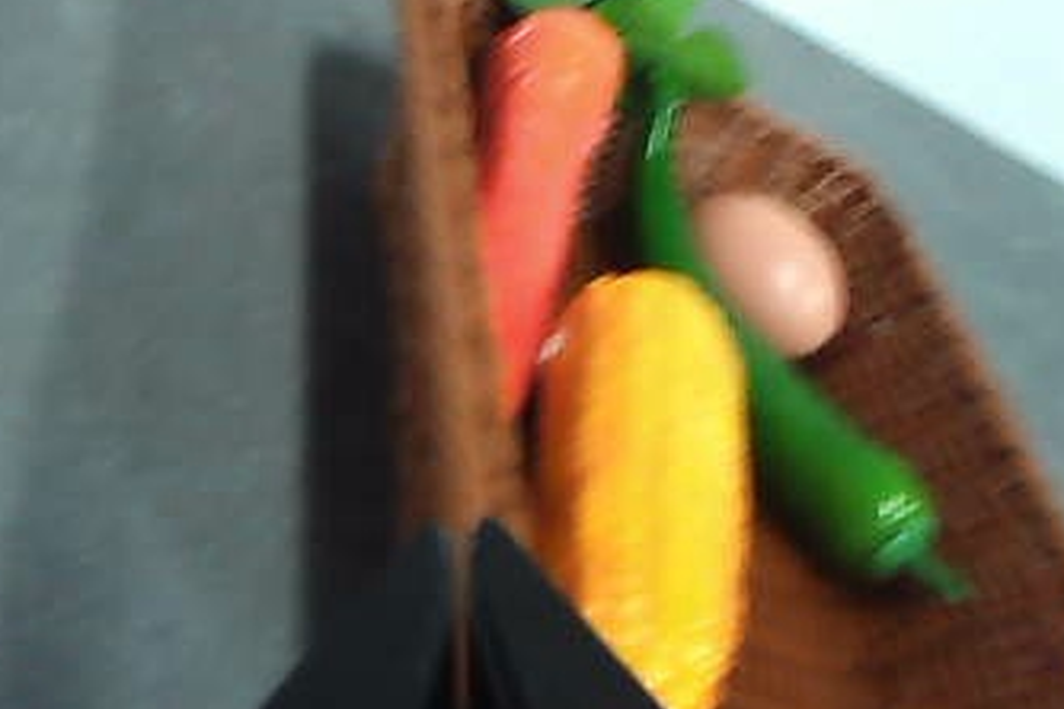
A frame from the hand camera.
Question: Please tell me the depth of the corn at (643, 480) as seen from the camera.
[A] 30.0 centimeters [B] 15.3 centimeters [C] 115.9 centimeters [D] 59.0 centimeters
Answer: A

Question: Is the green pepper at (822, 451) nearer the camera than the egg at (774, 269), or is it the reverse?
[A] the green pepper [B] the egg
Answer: A

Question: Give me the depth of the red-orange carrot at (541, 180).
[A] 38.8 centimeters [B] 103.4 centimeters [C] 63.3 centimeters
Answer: A

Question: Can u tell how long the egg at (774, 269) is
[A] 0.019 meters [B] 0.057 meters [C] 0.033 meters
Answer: B

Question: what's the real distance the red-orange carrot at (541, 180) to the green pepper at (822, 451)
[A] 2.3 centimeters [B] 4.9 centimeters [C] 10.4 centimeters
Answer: C

